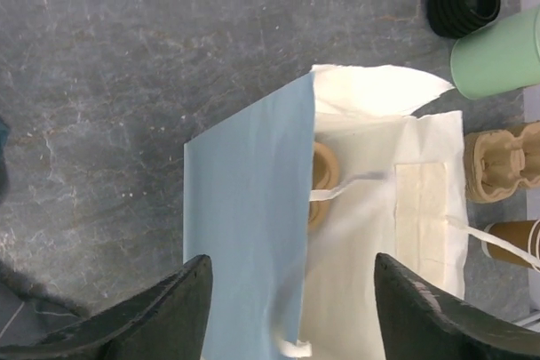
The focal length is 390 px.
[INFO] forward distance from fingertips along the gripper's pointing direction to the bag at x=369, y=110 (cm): 13
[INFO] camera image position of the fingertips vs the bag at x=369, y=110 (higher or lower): lower
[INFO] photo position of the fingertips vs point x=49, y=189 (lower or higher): lower
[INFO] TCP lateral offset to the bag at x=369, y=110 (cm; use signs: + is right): 5
